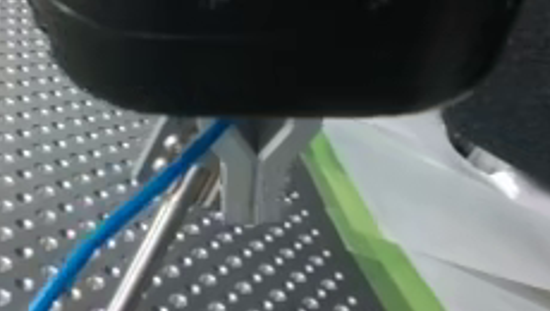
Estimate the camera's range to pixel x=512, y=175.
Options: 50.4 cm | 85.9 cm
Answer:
85.9 cm
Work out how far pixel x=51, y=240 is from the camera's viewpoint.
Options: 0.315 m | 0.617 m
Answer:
0.315 m
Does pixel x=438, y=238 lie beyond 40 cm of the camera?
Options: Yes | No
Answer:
Yes
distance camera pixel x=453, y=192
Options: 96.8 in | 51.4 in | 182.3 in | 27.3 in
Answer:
27.3 in
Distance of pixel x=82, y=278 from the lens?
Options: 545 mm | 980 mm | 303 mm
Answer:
303 mm
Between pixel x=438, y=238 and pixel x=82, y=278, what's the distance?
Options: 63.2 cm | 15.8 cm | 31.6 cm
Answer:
31.6 cm
